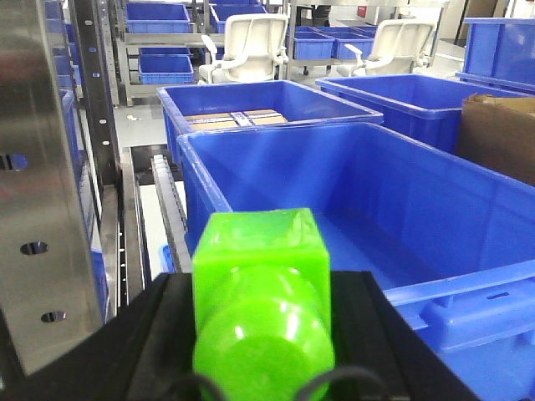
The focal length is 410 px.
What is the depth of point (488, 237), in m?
0.458
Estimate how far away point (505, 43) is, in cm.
110.2
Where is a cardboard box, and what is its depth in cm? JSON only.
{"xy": [496, 131], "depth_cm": 66.8}
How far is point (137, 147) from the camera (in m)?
1.018
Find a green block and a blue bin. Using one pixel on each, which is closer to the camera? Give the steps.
Green block: pixel (262, 273), depth ≈ 9.3 cm
Blue bin: pixel (424, 114), depth ≈ 76.1 cm
Depths: 9.3 < 76.1
Closer to the camera: green block
